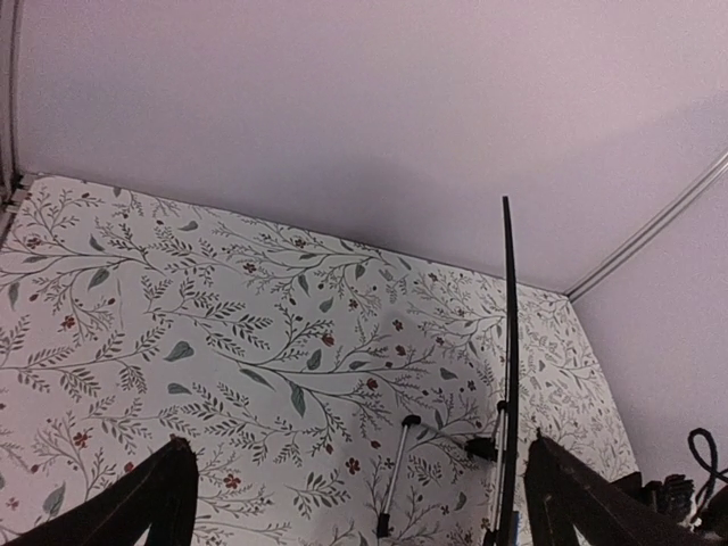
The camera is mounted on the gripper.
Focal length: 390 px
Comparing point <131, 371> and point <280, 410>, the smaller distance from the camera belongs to point <131, 371>.
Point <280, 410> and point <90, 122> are 15.1 inches apart.
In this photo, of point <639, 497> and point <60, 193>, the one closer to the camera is point <639, 497>.
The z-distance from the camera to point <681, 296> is 26.7 inches.
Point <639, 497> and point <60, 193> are 29.2 inches apart.
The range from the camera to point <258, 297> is 17.2 inches.
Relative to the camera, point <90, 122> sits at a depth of 13.6 inches.
